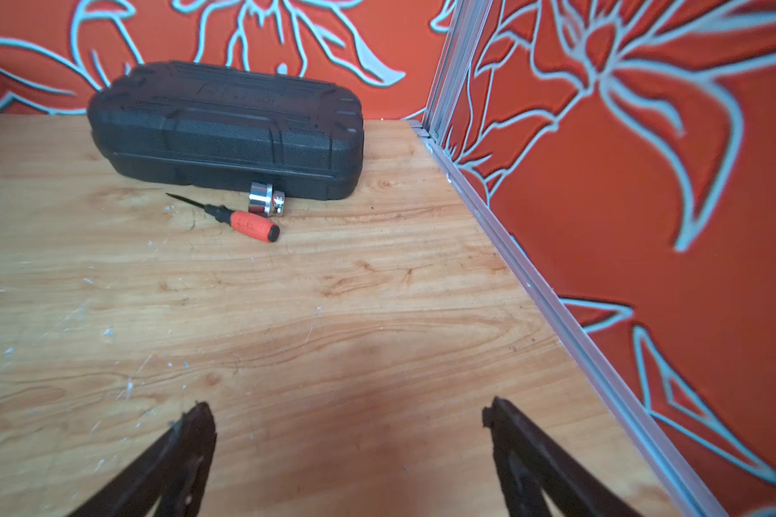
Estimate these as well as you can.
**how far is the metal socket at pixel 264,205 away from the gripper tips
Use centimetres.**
20.6

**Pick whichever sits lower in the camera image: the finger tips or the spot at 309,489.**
the spot at 309,489

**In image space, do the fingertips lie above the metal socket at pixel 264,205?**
no

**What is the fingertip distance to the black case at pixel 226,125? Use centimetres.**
24.3

